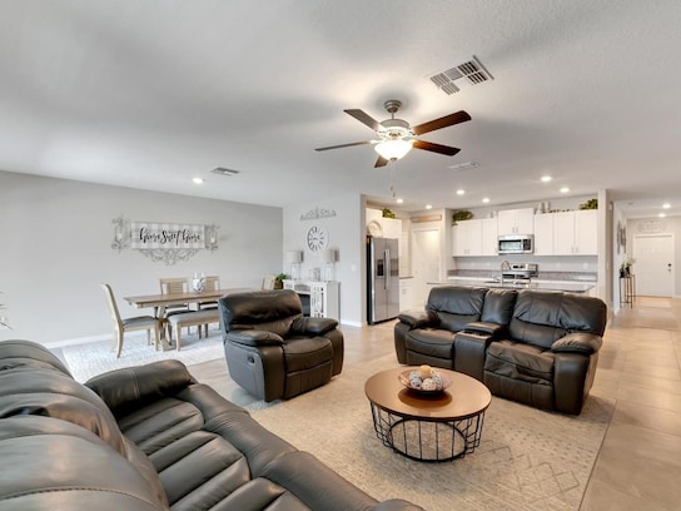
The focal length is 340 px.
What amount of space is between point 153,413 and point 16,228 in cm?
498

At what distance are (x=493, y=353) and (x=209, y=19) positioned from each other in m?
3.38

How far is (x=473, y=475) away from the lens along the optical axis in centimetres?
205

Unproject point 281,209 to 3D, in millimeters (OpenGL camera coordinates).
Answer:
(-1420, 1121, -8342)

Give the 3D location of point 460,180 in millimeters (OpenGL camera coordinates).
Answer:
(1957, 1207, -5313)

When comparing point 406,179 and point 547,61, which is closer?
point 547,61

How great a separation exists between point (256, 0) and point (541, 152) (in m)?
3.53

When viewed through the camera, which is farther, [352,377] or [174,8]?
[352,377]

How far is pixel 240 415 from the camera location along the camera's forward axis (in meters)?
1.92

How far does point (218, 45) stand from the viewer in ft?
6.70

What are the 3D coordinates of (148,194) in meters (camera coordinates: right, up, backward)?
(-3.47, 1.11, -6.37)

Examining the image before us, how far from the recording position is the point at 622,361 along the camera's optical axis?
407 centimetres

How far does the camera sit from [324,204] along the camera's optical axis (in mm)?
7197

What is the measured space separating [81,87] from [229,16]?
1506mm

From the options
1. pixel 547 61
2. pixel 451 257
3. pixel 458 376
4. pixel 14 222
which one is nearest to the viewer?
pixel 547 61

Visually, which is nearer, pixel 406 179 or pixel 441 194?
pixel 406 179

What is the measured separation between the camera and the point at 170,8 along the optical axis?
1.76 m

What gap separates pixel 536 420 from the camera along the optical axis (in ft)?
8.86

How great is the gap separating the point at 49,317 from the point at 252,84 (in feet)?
17.4

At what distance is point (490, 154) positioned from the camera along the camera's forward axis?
397 cm

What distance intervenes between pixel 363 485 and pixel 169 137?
3577mm

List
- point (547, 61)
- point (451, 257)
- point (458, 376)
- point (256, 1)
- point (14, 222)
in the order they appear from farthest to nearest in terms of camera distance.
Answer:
1. point (451, 257)
2. point (14, 222)
3. point (458, 376)
4. point (547, 61)
5. point (256, 1)

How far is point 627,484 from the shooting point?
6.25 feet
